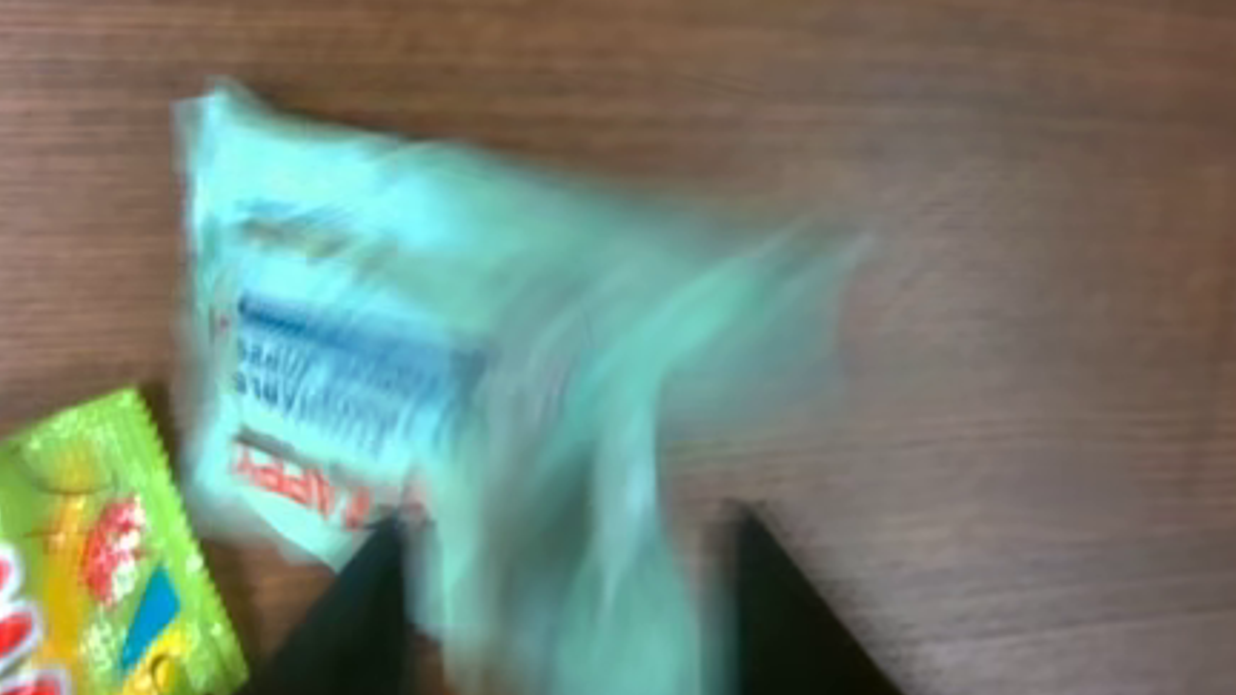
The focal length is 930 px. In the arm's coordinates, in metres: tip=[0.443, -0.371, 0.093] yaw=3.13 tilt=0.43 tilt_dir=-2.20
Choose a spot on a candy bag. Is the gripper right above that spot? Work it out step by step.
Candy bag: at (4, 613)
Going straight down, the gripper lands at: (454, 332)
Gap right in the picture: about -0.082 m
Gap up in the picture: about -0.044 m
Picture right, in the arm's axes = (cos(yaw), sin(yaw)) = (cos(3.13), sin(3.13)) = (-1.000, 0.012)
Picture up, in the arm's axes = (-sin(yaw), cos(yaw)) = (-0.012, -1.000)
Move = gap right * picture right + gap up * picture up = -0.082 * (-1.000, 0.012) + (-0.044) * (-0.012, -1.000) = (0.083, 0.043) m
Target = tip + move = (0.443, -0.371) + (0.083, 0.043) = (0.526, -0.328) m
Length of the move = sqrt(0.083^2 + 0.043^2) = 0.093 m
Lined up (within 0.02 m)? 0.093 >= 0.02, so no
